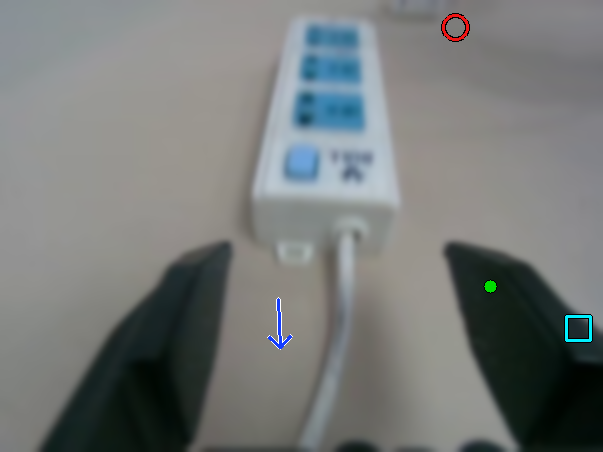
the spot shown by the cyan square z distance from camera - 0.06m
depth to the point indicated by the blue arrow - 0.13m
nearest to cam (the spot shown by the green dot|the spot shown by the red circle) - the spot shown by the green dot
